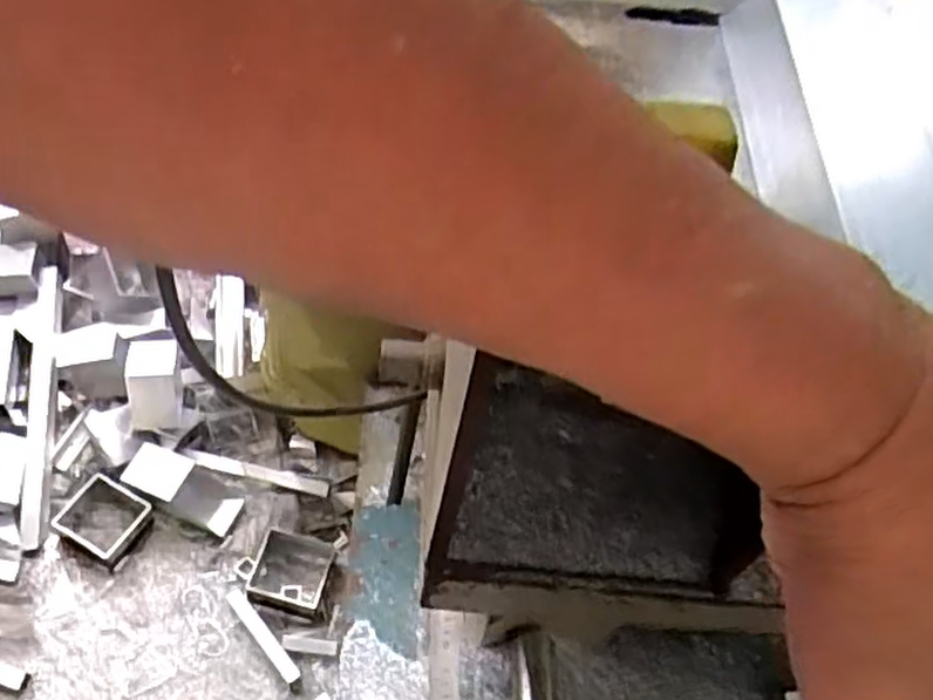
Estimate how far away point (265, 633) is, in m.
1.165
